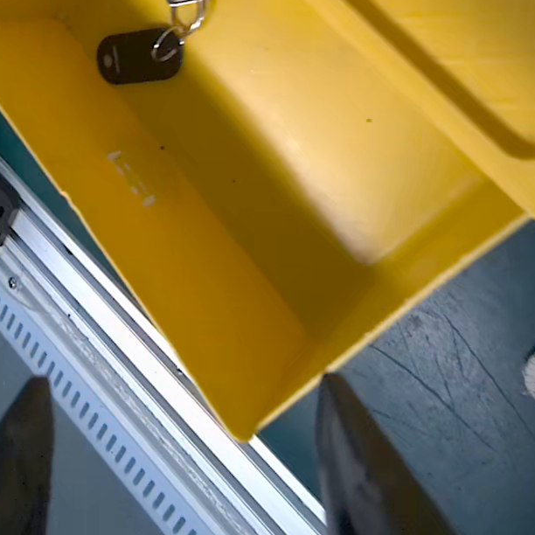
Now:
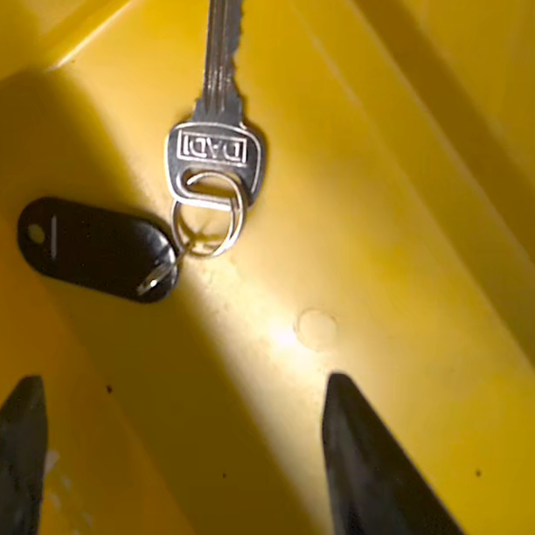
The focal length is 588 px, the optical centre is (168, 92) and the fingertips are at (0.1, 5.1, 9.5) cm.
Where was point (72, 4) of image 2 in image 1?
out of view
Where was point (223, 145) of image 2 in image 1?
out of view
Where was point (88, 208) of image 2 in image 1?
[130, 33]
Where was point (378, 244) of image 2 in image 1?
out of view
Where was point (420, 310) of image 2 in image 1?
[314, 28]
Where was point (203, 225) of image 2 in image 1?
[188, 17]
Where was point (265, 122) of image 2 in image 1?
out of view
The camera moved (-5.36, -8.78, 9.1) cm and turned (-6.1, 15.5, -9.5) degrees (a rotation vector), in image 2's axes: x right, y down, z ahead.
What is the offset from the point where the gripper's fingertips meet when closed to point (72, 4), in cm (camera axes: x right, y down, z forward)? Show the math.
Same point in image 1: out of view, so can't triangulate
Estimated depth ≈ 12.6 cm
Right of the camera ≈ -2.1 cm
Down from the camera ≈ -1.7 cm
From the fingertips = (right, down, depth) - fingertips = (-2.1, -1.7, 12.6) - (0.1, 5.1, 9.5) = (-2.2, -6.8, 3.1) cm
Would the fingertips close on that exact spot? no
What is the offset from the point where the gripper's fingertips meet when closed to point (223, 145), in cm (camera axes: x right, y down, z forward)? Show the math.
Same point in image 1: out of view, so can't triangulate
Estimated depth ≈ 14.5 cm
Right of the camera = (x - centre x) × depth / focal length = (223 - 168) × 14.5 / 588 = 1.4 cm
Down from the camera = (y - centre y) × depth / focal length = (145 - 92) × 14.5 / 588 = 1.3 cm
From the fingertips = (right, down, depth) - fingertips = (1.4, 1.3, 14.5) - (0.1, 5.1, 9.5) = (1.3, -3.8, 5.0) cm
Would the fingertips close on that exact spot? no
